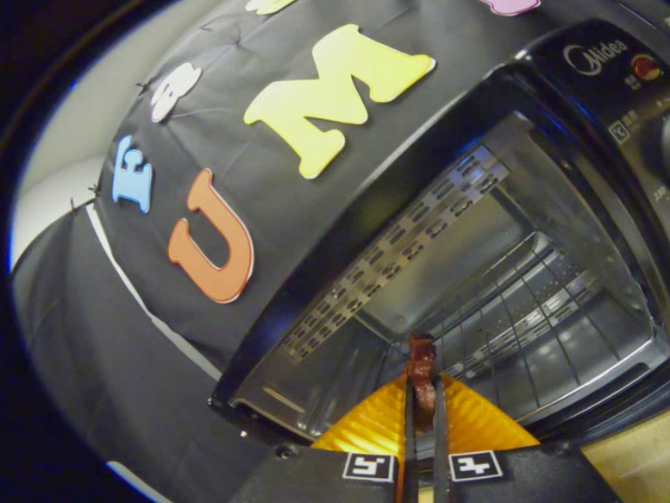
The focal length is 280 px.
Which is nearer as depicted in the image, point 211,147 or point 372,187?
point 372,187

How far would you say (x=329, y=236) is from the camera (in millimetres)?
90

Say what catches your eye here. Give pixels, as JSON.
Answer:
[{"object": "wire rack", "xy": [530, 315]}, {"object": "black toaster oven", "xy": [599, 65]}]

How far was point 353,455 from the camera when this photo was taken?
0.198 ft

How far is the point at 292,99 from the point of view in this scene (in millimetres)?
503

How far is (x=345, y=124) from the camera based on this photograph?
0.47 meters

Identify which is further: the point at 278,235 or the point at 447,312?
the point at 278,235

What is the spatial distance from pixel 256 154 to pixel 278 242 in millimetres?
226

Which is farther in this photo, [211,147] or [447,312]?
[211,147]

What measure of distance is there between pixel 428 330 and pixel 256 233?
429mm

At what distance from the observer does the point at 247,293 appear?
2.062 ft

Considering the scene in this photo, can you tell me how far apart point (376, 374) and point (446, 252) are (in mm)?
172

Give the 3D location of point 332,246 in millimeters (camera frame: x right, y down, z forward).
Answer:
(-1, -2, 93)

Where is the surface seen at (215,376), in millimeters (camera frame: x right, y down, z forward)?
(-427, 429, 746)

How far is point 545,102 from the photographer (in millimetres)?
52

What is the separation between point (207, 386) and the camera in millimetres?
706

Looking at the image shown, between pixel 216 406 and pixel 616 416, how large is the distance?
0.26 meters

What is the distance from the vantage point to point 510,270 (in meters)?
0.23
